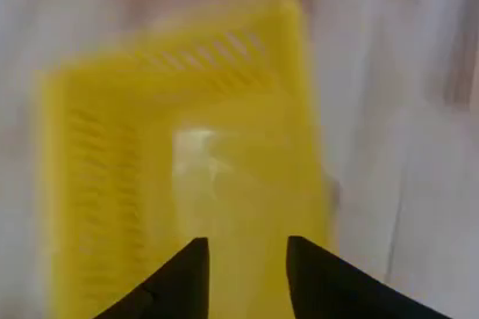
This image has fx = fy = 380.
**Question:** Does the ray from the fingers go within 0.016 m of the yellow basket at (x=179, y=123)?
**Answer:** no

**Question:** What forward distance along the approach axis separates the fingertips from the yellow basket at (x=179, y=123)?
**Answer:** 121 mm

